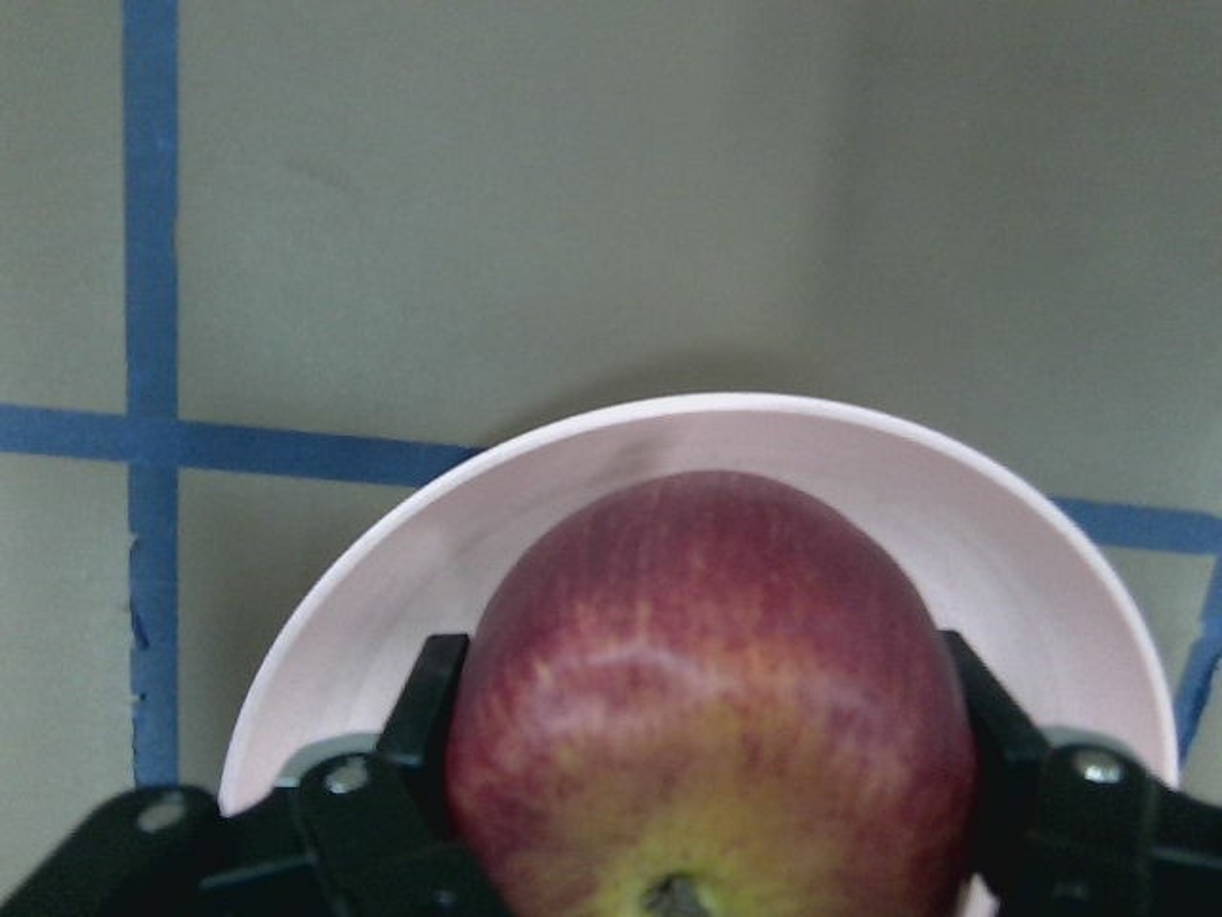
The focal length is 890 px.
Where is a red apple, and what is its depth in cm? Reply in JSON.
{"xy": [711, 717], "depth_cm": 10.7}
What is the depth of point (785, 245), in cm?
17.9
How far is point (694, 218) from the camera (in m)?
0.177
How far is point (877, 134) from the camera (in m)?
0.175
